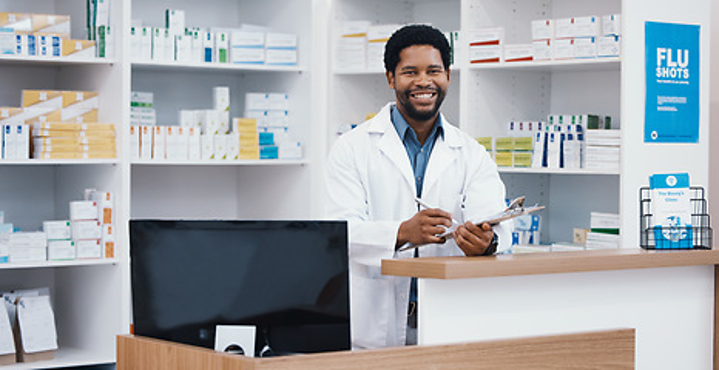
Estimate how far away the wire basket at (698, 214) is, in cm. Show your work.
Endpoints: (639, 220), (710, 220)
Real size: about 20.0 cm
Size in the image = 710 - 639 = 71 px
Focal length: about 1030 px
Depth = focal length * real size / size in the image = 1030 * 20.0 / 71 = 290.1 cm
